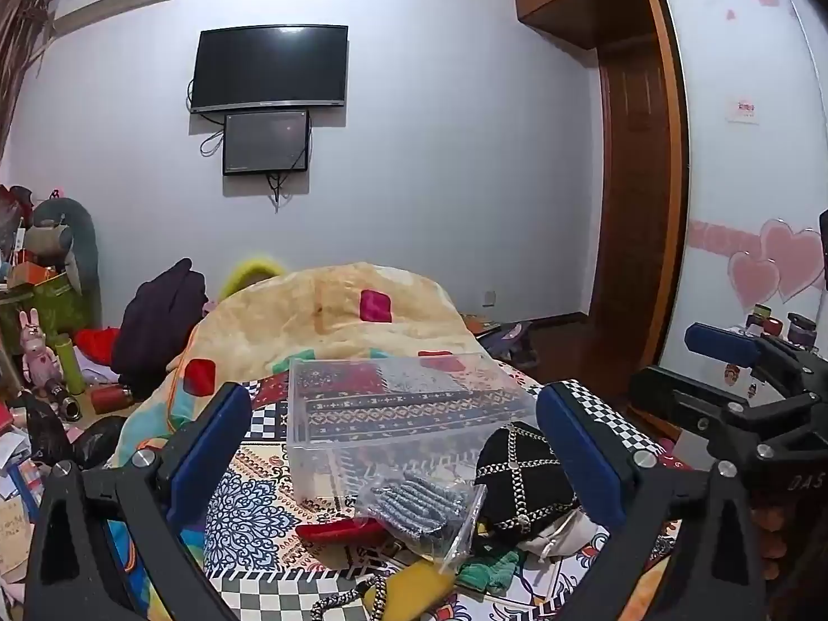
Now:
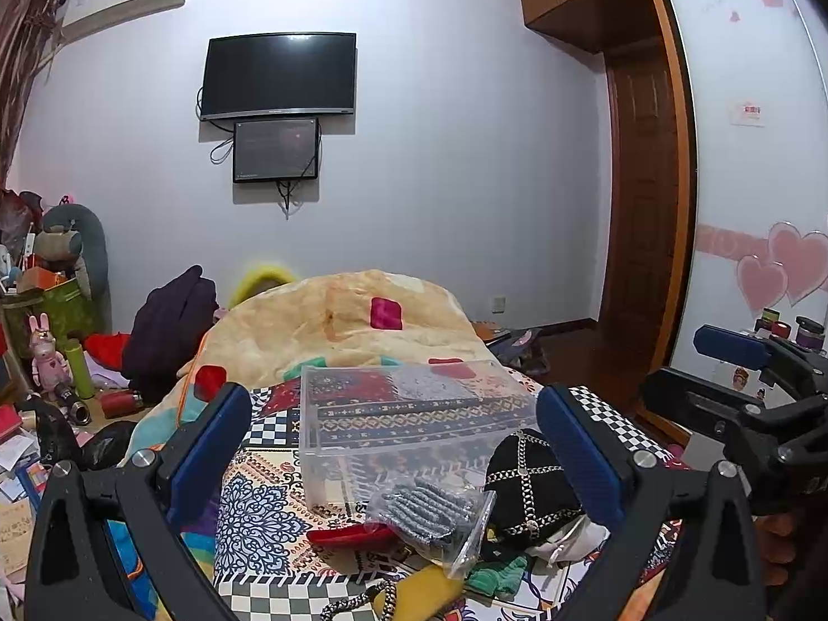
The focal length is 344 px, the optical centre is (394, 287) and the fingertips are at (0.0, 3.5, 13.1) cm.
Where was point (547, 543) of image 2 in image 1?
[539, 537]
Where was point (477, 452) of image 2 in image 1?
[466, 445]
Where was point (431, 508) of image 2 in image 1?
[421, 503]
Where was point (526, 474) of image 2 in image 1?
[516, 468]
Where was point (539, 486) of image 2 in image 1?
[530, 480]
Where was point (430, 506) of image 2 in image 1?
[420, 500]
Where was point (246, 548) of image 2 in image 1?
[235, 544]
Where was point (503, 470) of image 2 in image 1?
[494, 463]
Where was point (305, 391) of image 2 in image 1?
[294, 384]
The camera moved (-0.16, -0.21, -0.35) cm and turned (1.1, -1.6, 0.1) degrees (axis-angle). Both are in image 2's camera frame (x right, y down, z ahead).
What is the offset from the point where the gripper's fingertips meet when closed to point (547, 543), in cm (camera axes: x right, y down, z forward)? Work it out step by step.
In image 1: (539, 537)
Lens distortion: too large to triangulate
Estimated depth ≈ 18.6 cm
Right of the camera ≈ 11.6 cm
Down from the camera ≈ 19.3 cm
Offset = (right, down, depth) − fingertips = (11.6, 19.3, 18.6) − (0.0, 3.5, 13.1) = (11.6, 15.8, 5.5) cm
Between the fingers? no
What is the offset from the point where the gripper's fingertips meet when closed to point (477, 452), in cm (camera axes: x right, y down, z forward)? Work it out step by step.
In image 1: (466, 445)
Lens distortion: too large to triangulate
Estimated depth ≈ 28.9 cm
Right of the camera ≈ 7.7 cm
Down from the camera ≈ 15.4 cm
Offset = (right, down, depth) − fingertips = (7.7, 15.4, 28.9) − (0.0, 3.5, 13.1) = (7.7, 11.9, 15.8) cm
Between the fingers? no
